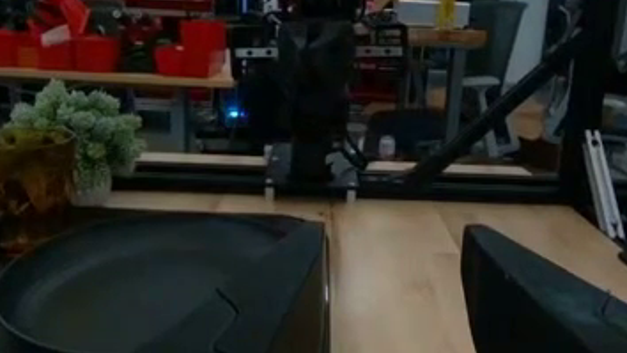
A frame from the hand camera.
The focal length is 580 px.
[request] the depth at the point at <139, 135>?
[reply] The camera is 705 millimeters from the point at <139, 135>.
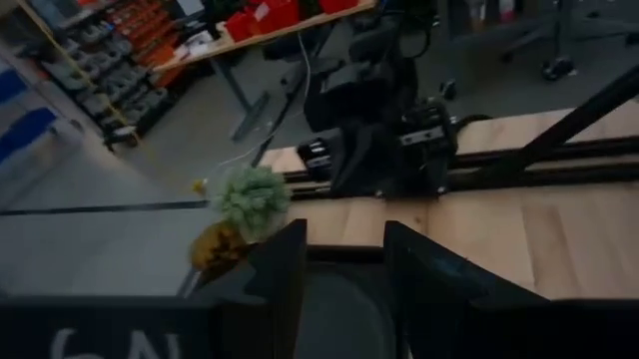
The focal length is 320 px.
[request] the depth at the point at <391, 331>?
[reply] The camera is 411 millimeters from the point at <391, 331>.
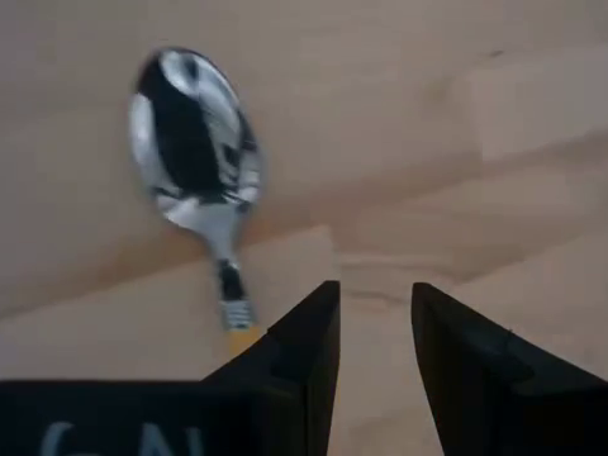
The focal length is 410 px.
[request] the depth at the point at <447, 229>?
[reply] The camera is 183 millimeters from the point at <447, 229>.
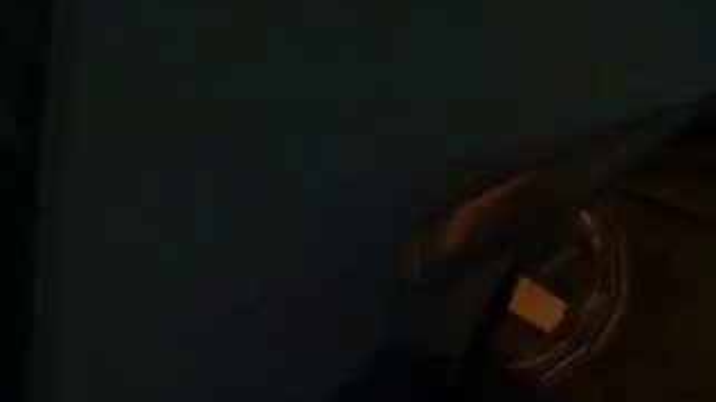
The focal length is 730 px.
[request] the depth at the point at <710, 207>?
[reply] The camera is 156 millimeters from the point at <710, 207>.
